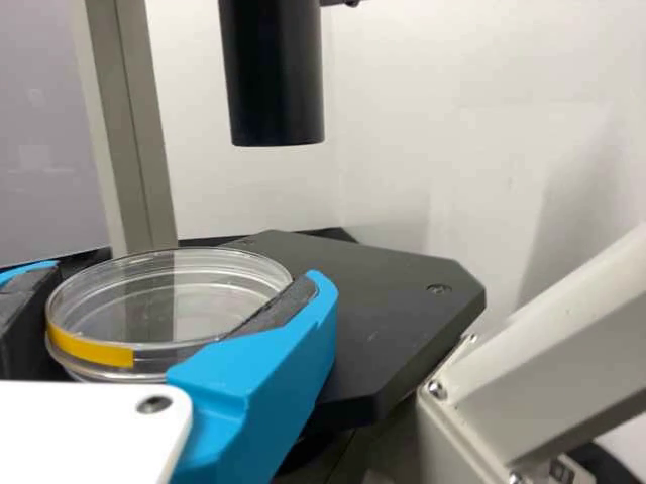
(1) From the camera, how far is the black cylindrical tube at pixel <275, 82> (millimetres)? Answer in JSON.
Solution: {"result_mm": 198}
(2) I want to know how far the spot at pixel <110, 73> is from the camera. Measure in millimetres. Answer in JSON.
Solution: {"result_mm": 297}
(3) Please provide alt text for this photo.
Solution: A robotic gripper with blue fingers holds a clear round dish near a black platform.
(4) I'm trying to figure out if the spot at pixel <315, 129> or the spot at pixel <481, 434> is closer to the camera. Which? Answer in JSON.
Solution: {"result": "spot at pixel <481, 434>"}
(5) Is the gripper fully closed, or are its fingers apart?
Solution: The gripper's fingers are apart, with a round dish held between them.
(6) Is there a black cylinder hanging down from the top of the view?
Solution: Yes, there is.
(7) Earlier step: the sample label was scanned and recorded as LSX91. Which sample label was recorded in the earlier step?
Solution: LSX91
